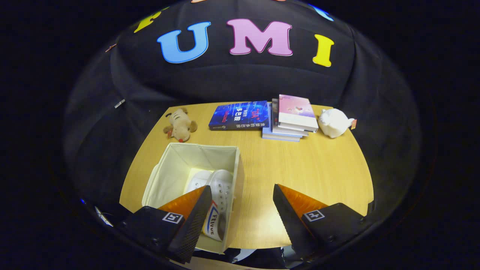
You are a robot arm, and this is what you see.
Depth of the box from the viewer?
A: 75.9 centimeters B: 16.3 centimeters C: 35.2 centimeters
C: 35.2 centimeters
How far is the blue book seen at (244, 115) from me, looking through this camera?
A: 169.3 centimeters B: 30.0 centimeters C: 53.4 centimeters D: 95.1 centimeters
C: 53.4 centimeters
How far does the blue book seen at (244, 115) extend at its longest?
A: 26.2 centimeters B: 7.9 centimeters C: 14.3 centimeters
A: 26.2 centimeters
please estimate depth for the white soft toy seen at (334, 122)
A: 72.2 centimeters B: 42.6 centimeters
B: 42.6 centimeters
